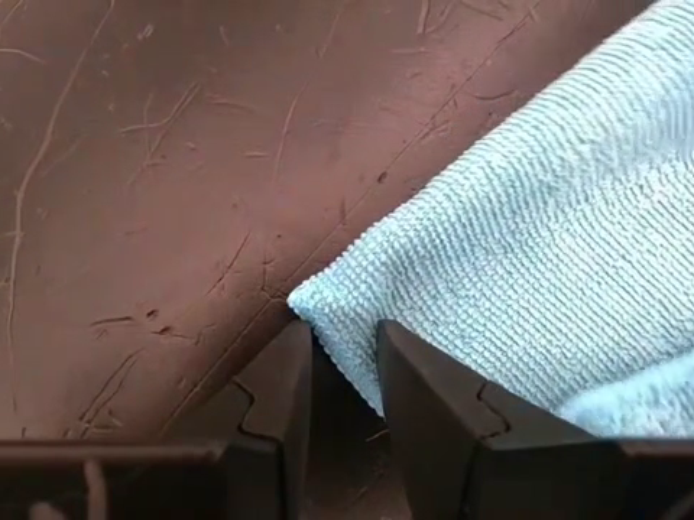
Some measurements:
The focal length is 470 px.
[request] In the robot's wrist image, does the tool tip move up or down to aim at the blue towel near 563,262?
[reply] Up, in the image.
[request] do i go right to grab the blue towel near 563,262?
[reply] Yep.
